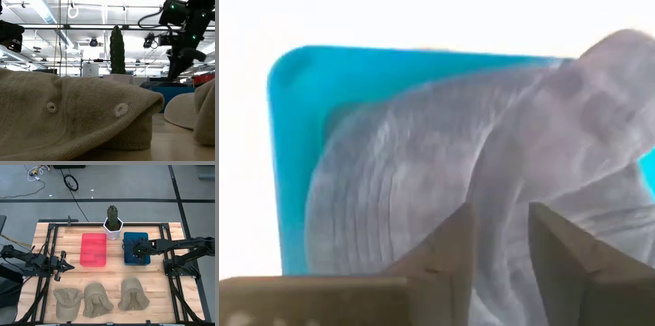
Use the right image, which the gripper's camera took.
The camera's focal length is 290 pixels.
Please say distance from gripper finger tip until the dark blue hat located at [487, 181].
2.7 centimetres
